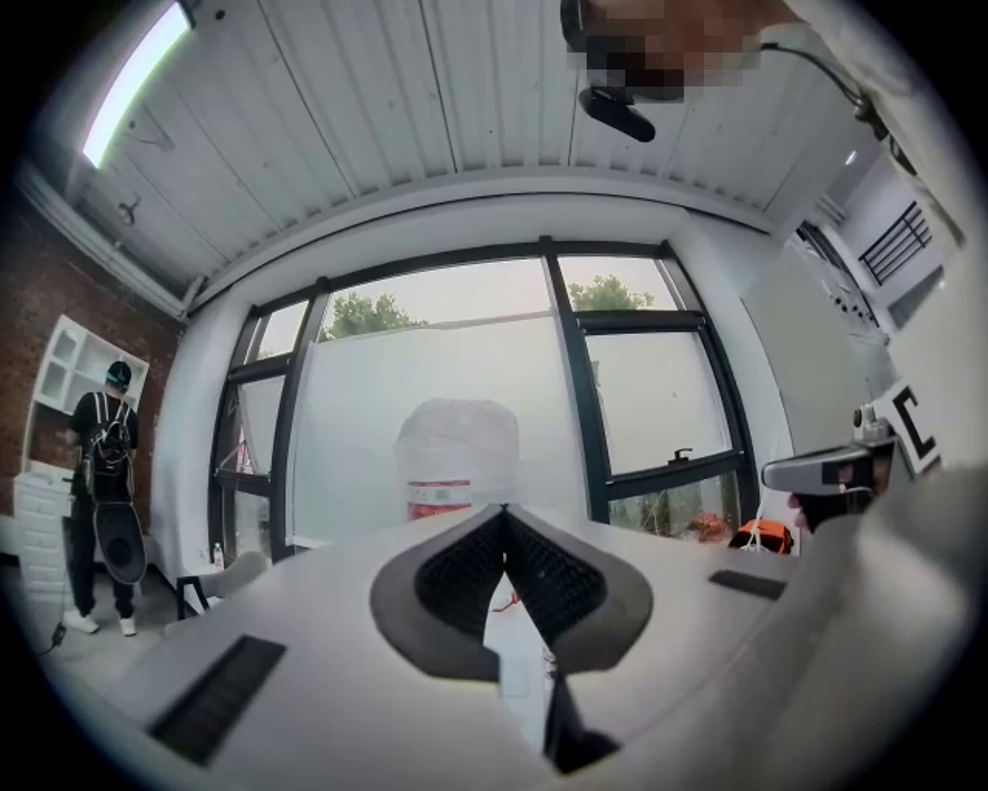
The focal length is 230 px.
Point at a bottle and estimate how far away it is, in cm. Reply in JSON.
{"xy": [459, 456], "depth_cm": 41.1}
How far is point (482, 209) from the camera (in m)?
1.190
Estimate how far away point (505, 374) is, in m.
1.172
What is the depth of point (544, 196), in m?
1.176
